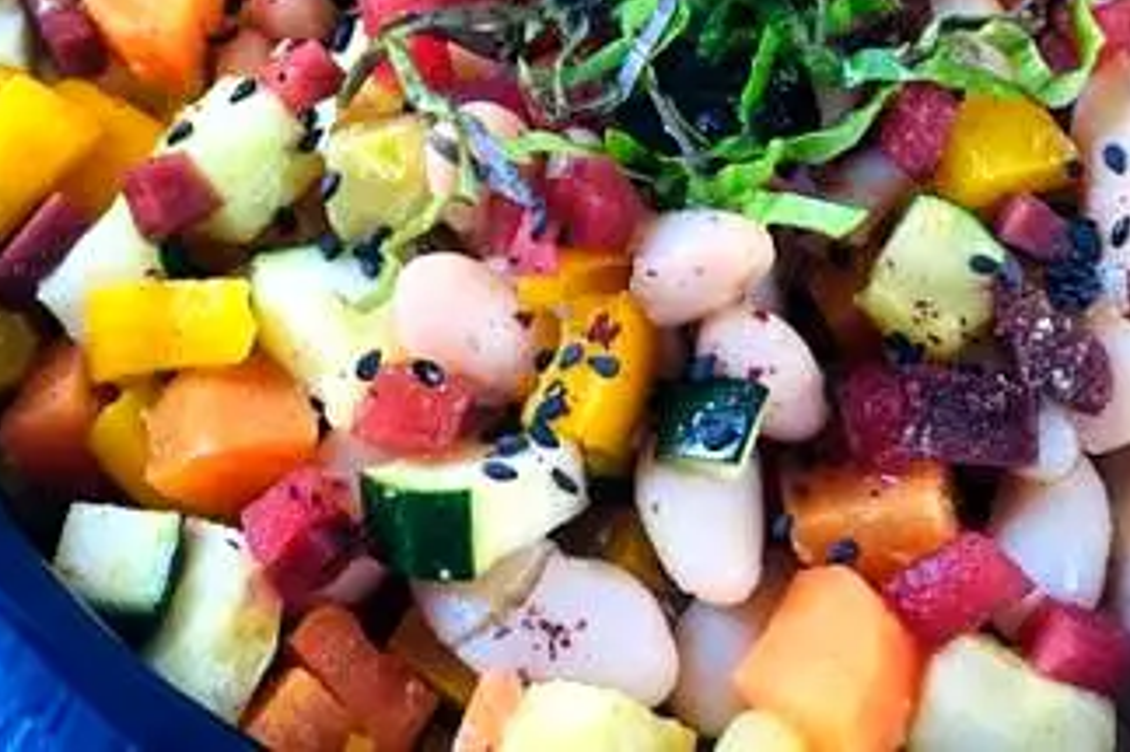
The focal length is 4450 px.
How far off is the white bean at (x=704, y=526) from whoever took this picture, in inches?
18.6 inches.
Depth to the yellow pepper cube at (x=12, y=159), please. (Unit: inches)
19.9 inches.
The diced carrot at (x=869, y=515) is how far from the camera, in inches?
18.7 inches.
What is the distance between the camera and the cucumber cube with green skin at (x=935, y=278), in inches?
18.9 inches.
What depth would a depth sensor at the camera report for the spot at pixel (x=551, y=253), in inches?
19.0 inches.
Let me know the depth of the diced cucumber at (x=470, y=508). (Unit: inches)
18.4 inches.
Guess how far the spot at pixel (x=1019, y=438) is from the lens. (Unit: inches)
18.7 inches.
